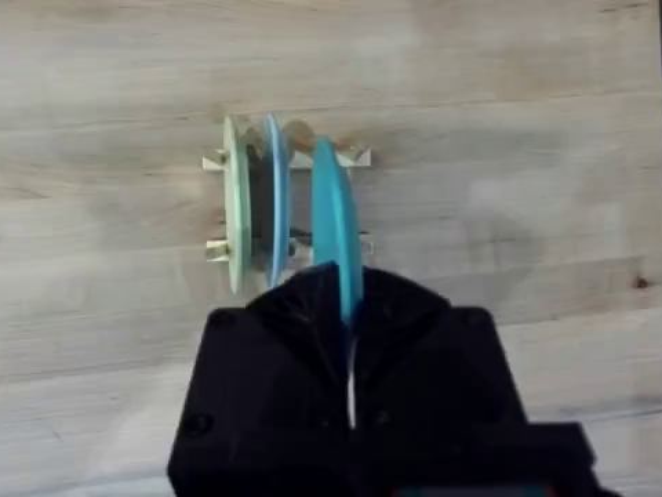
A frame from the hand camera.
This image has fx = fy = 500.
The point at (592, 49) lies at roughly 41 cm from the camera.
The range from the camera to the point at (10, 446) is 39 cm.
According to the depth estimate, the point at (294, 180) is 39 cm from the camera.
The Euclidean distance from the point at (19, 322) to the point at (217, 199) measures 17 cm.
